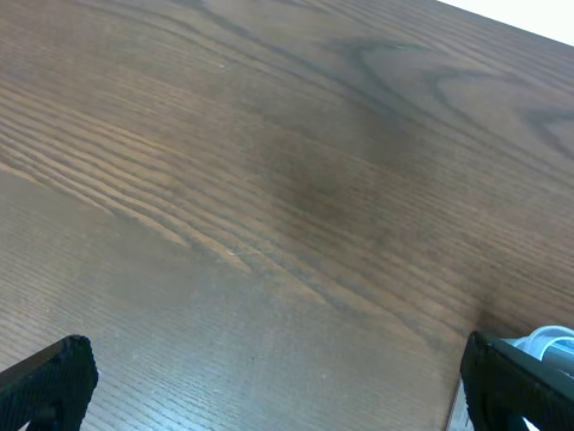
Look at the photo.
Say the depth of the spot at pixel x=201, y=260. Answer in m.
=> The spot at pixel x=201, y=260 is at a depth of 0.339 m.
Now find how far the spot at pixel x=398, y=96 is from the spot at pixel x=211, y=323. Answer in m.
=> The segment joining the spot at pixel x=211, y=323 and the spot at pixel x=398, y=96 has a length of 0.281 m.
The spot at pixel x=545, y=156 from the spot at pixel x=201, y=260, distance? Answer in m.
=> The spot at pixel x=545, y=156 and the spot at pixel x=201, y=260 sit about 0.341 m from each other.
